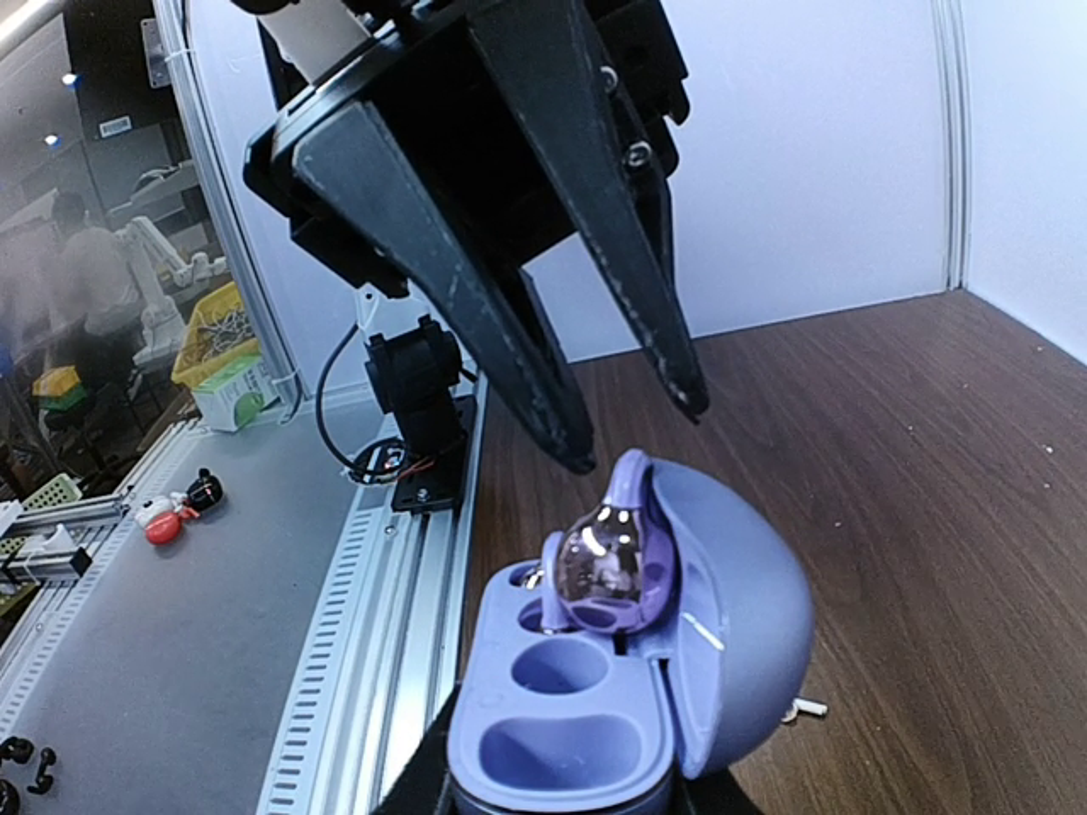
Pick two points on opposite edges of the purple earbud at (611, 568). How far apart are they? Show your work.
True span ≈ 2.0 cm
Endpoints: (569, 617), (660, 513)
Span in the image = √((660 - 569)² + (617 - 513)²) = 138 px
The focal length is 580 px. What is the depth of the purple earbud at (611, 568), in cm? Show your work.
Distance = focal length × true span / span in the image = 580 × 2.0 / 138 = 8.4 cm
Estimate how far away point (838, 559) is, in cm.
36.4
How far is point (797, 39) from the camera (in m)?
0.58
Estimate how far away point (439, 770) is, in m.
0.07
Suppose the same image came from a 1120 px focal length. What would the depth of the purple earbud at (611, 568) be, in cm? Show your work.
Distance = focal length × true span / span in the image = 1120 × 2.0 / 138 = 16.2 cm
